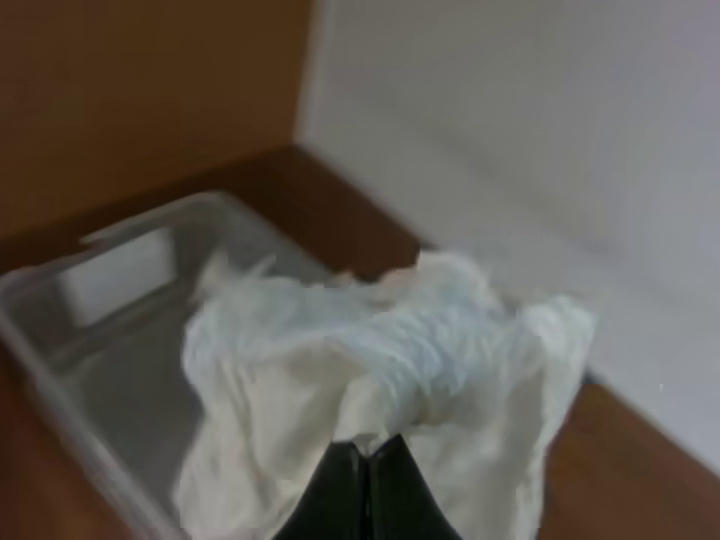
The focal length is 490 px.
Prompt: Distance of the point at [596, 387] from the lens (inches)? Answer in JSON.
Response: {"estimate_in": 19.4}

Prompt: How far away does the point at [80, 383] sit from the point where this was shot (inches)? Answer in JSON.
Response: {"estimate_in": 14.7}

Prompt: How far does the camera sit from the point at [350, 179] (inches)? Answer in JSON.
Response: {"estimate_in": 24.9}

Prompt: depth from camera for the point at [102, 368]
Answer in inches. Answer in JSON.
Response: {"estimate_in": 15.1}

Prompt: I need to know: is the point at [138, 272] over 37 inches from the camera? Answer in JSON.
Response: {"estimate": false}

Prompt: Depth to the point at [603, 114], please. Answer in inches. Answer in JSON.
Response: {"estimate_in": 15.4}

